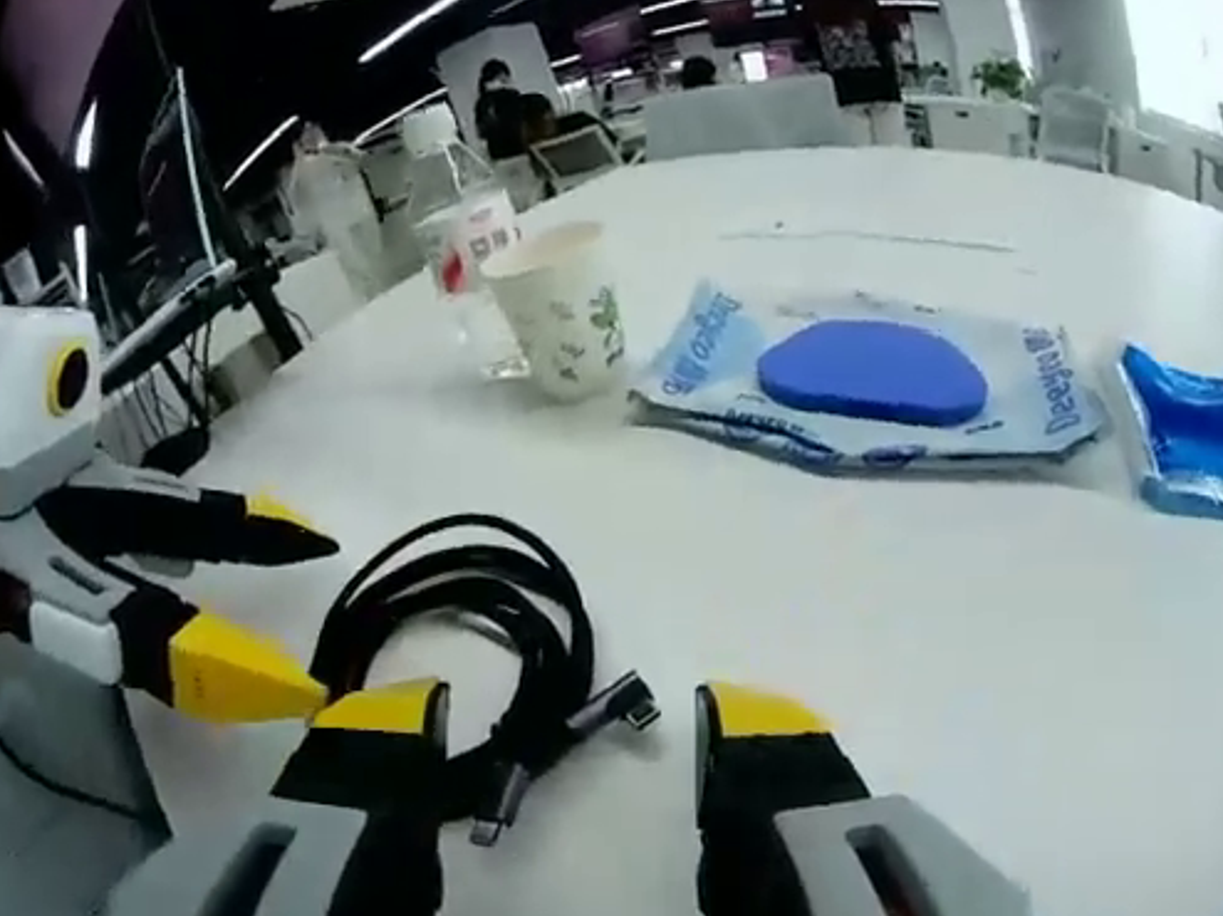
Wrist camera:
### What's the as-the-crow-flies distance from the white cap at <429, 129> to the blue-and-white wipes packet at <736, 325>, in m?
0.205 metres

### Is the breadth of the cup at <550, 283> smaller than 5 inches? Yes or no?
yes

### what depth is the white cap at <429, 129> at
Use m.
0.245 metres

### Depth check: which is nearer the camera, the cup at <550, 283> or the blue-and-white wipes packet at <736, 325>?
the cup

